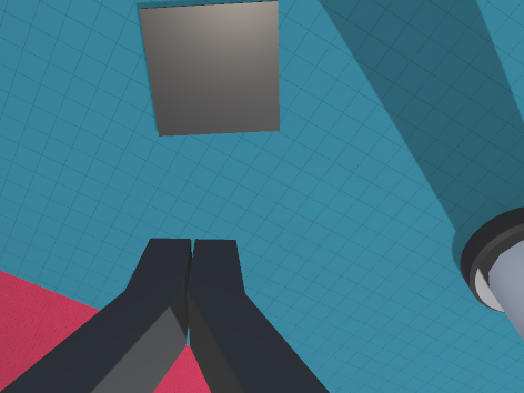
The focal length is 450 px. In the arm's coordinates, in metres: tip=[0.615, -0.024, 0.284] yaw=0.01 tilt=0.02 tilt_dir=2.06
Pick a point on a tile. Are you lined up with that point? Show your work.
Tile: at (213, 67)
Spot straight below the gripper: (227, 58)
Gap right in the image ≈ -0.008 m
Gap up in the image ≈ -0.006 m
Image right, in the arm's axes = (cos(yaw), sin(yaw)) = (cos(0.01), sin(0.01)) = (1.000, 0.010)
Image up, in the arm's axes = (-sin(yaw), cos(yaw)) = (-0.010, 1.000)
Move = gap right × image right + gap up × image up = -0.008 × (1.000, 0.010) + (-0.006) × (-0.010, 1.000) = (-0.008, -0.006) m
New position = tip + move = (0.615, -0.024) + (-0.008, -0.006) = (0.607, -0.030) m
Distance to move = √((-0.008)² + (-0.006)²) = 0.010 m
Lined up (within 0.02 m)? 0.010 < 0.02, so yes
